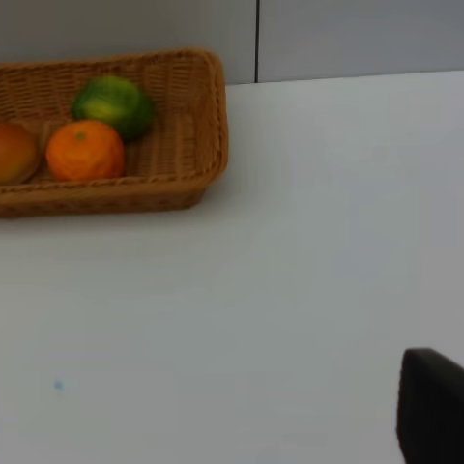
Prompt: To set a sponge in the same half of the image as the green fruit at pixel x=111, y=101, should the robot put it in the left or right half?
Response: Left.

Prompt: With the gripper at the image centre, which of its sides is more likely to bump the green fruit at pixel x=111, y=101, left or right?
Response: Left.

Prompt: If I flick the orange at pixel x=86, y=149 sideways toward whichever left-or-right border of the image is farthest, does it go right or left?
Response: Right.

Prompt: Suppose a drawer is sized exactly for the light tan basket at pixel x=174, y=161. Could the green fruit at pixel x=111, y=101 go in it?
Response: Yes.

